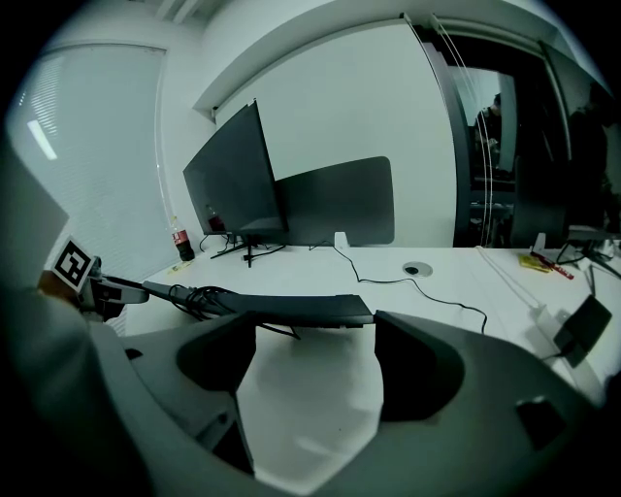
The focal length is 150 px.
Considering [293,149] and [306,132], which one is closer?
[306,132]

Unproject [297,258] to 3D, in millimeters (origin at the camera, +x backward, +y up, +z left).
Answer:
(-462, -45, 46)

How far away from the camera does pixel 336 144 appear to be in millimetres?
533

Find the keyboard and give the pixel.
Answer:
(290, 309)

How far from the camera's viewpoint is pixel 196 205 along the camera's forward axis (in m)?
0.627

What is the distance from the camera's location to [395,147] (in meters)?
0.441

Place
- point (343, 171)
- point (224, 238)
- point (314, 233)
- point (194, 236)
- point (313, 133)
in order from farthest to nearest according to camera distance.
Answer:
point (224, 238)
point (194, 236)
point (313, 133)
point (314, 233)
point (343, 171)

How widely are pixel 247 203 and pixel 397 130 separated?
0.588 meters

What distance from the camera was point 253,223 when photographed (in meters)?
0.457

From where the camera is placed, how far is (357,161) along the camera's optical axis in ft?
1.134

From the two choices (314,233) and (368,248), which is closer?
(368,248)

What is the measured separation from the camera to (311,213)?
1.544ft

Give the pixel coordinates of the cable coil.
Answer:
(189, 297)

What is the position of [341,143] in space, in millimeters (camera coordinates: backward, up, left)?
(-523, 411, -118)

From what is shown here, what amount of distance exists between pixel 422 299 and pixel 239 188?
0.537m

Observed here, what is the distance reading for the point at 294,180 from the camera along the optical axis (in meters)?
0.450

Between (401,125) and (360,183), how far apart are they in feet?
1.107

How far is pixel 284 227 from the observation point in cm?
40.1

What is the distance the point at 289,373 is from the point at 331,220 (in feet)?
1.287
